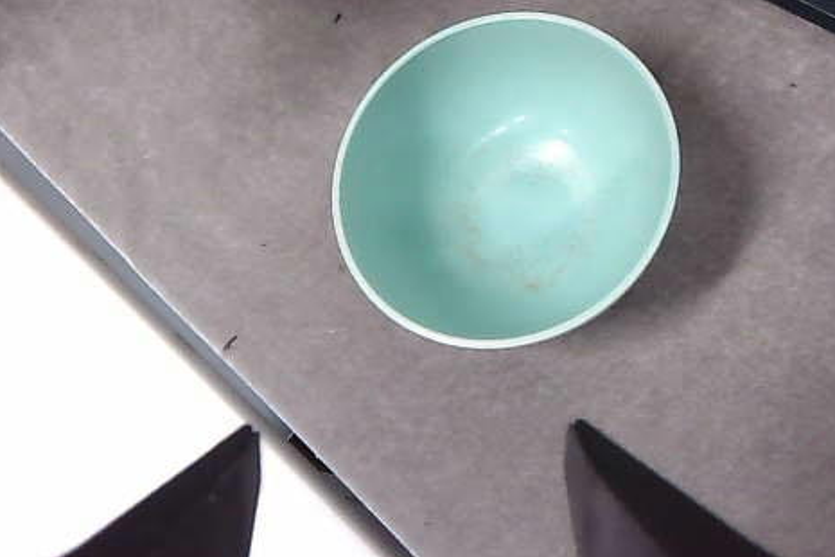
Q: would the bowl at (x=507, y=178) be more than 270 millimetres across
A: No.
